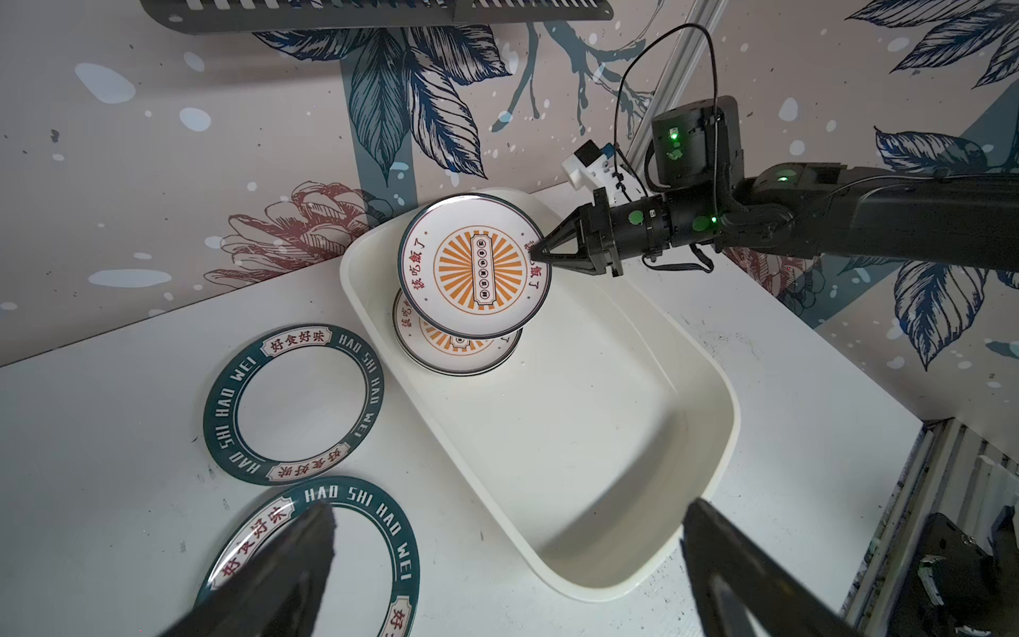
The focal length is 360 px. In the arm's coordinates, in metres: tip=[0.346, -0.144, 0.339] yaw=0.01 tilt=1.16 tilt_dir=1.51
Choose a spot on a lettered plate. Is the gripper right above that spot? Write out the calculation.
Lettered plate: pixel (472, 282)
Spot straight below the gripper: (449, 598)
Gap right in the picture ≈ -0.004 m
Gap up in the picture ≈ 0.279 m
Picture right, in the arm's axes = (cos(yaw), sin(yaw)) = (cos(0.01), sin(0.01)) = (1.000, 0.010)
Picture up, in the arm's axes = (-sin(yaw), cos(yaw)) = (-0.010, 1.000)
Move = gap right × picture right + gap up × picture up = -0.004 × (1.000, 0.010) + 0.279 × (-0.010, 1.000) = (-0.007, 0.279) m
New position = tip + move = (0.346, -0.144) + (-0.007, 0.279) = (0.339, 0.135) m
Distance to move = √((-0.007)² + 0.279²) = 0.279 m
Lined up (within 0.02 m)? 0.279 ≥ 0.02, so no
